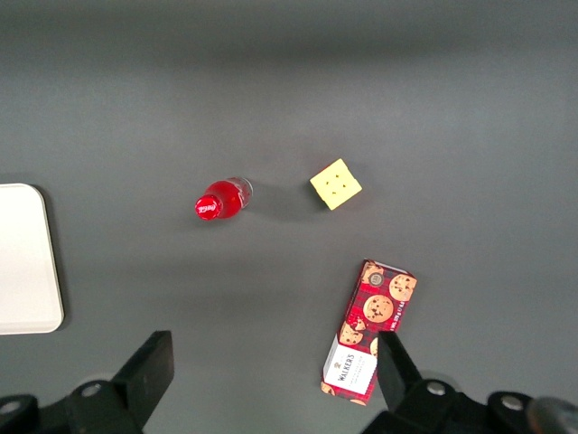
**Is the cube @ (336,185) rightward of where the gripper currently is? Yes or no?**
yes

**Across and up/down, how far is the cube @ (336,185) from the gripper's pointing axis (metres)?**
The in-plane displacement from the gripper axis to the cube @ (336,185) amounts to 0.071 metres right and 0.053 metres up.

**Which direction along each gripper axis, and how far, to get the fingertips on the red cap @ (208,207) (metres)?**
Go 0.088 metres left, 0.033 metres up and 0.245 metres forward.

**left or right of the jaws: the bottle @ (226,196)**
The answer is left.

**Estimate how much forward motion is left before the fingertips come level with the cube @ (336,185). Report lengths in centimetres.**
37.0 centimetres or so.

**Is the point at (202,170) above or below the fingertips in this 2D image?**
In the 2D image, the point at (202,170) is above the fingertips.

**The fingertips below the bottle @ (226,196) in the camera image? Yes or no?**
Yes.

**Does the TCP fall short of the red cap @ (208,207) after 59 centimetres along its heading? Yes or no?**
no

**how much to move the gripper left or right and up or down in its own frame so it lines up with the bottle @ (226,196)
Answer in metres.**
The sideways and vertical offset from the gripper's axis to the bottle @ (226,196) is 0.074 metres left and 0.043 metres up.

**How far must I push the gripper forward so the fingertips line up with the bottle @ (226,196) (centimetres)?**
Approximately 28.0 centimetres.

